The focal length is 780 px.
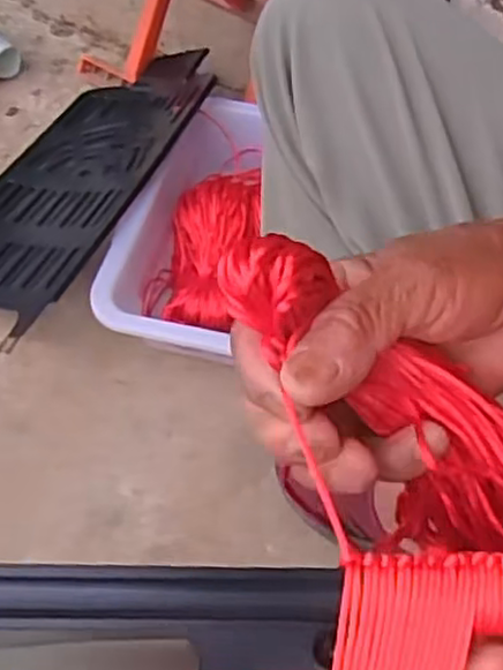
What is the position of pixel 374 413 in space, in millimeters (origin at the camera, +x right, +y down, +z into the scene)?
(44, 27, 279)

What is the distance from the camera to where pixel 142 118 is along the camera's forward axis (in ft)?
2.908

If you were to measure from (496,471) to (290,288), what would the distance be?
9.6 centimetres

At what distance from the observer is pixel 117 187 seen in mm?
798

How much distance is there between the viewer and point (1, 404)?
78.1 centimetres

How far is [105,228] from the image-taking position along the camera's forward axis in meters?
0.761

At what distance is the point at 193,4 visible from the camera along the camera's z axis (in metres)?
1.092

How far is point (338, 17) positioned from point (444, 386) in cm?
21.9

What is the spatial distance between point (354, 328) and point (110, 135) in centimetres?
71.8

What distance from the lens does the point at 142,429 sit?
30.05 inches

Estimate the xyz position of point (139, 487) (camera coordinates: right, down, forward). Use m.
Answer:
(-0.100, 0.134, 0.740)

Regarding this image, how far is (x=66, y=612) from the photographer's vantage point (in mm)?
224

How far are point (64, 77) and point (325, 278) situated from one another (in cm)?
88.2

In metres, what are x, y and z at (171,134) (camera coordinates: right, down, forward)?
(-0.083, -0.213, 0.809)

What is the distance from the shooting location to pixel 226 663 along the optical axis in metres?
0.227

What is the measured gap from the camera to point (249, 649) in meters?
0.228
